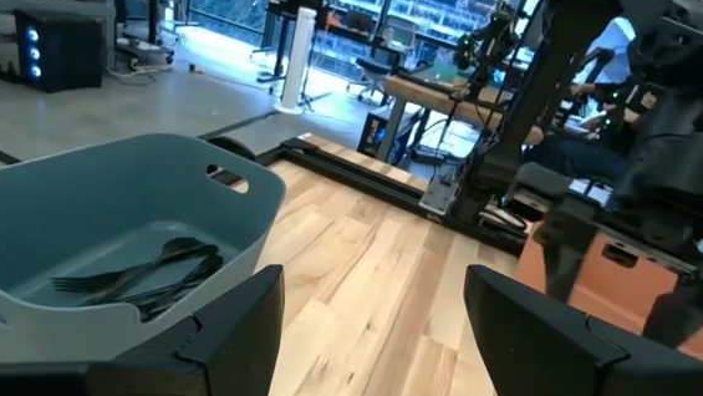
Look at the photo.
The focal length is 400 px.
distance camera the rounded teal plastic bin at (76, 213)
A: 10.8 inches B: 7.5 inches C: 15.6 inches D: 5.2 inches
C
How far do I need to slide sideways to line up with the rounded teal plastic bin at (76, 213)?
A: 10.7 inches right B: 10.7 inches left
B
